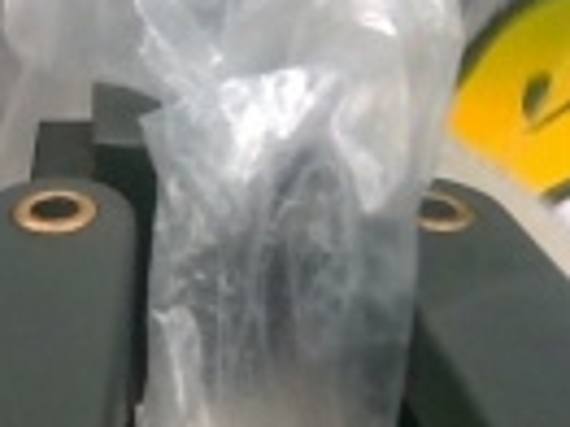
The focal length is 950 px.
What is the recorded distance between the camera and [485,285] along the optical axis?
75 millimetres

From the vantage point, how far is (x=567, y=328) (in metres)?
0.07

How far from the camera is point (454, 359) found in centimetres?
6.7

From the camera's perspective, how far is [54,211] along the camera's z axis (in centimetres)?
7.9

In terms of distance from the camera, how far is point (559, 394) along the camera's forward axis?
0.07m

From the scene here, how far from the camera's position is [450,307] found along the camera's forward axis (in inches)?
2.87
